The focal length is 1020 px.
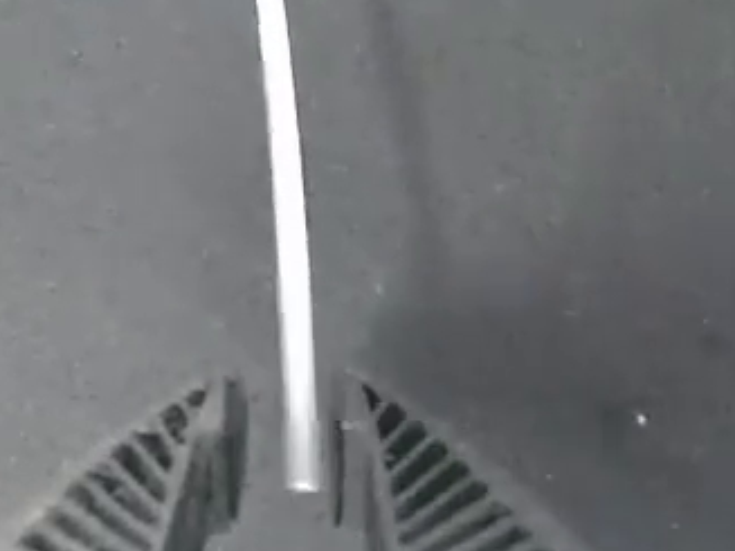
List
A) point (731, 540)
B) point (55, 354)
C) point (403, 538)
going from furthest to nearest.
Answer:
point (55, 354) → point (731, 540) → point (403, 538)

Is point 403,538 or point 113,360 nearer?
point 403,538

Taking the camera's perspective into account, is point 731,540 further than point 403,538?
Yes

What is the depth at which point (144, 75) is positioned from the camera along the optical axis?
153 mm

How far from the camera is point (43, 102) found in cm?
15.7

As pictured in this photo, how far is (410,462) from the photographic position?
108mm

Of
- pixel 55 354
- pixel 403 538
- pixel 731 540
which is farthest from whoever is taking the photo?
pixel 55 354

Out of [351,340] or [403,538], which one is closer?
[403,538]

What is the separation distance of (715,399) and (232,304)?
0.07m

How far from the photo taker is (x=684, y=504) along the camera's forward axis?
0.421ft

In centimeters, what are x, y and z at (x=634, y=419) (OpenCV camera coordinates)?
(3.4, 1.8, 13.1)

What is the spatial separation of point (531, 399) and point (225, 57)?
0.216ft

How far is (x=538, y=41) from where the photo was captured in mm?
137

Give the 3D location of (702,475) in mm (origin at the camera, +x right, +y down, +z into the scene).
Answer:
(41, 25, 128)

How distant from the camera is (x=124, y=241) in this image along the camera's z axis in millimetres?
152

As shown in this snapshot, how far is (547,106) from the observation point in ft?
0.45

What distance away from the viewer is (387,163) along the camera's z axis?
0.465ft

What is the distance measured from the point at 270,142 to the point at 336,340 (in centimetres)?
3.0

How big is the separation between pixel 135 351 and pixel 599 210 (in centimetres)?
6.9

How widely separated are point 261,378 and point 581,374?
4.4 cm

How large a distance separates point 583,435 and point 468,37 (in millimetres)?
55

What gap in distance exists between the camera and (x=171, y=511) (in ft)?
0.33

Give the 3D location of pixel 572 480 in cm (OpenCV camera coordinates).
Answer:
(2.6, 2.6, 13.2)
